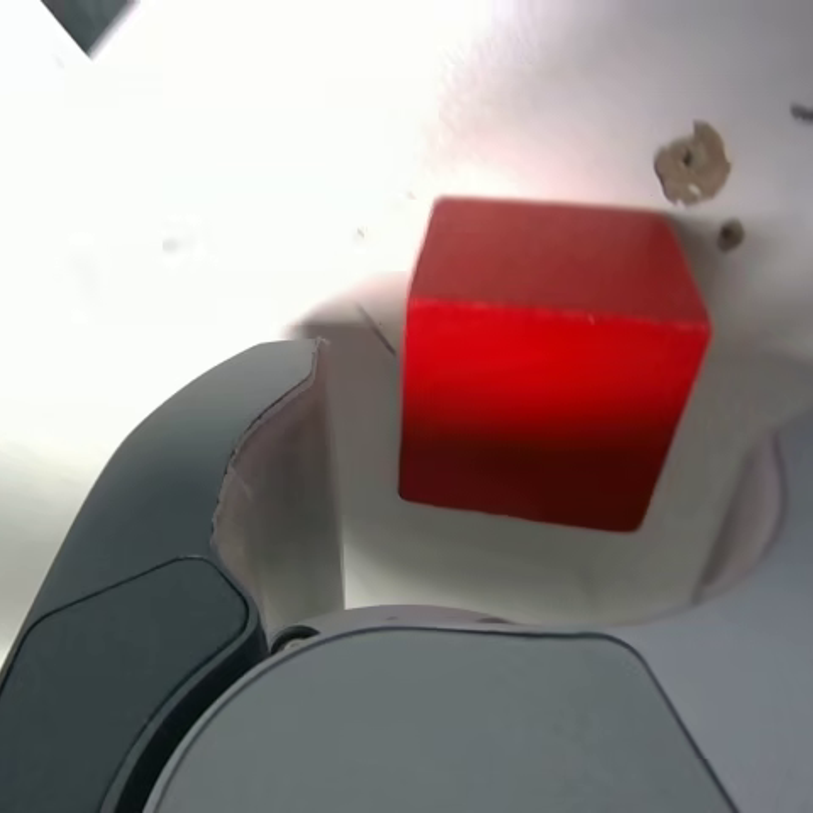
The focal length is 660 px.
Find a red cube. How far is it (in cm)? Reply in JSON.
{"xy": [556, 331], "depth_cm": 8.9}
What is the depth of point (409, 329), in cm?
9.5
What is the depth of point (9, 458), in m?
0.201
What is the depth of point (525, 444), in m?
0.100
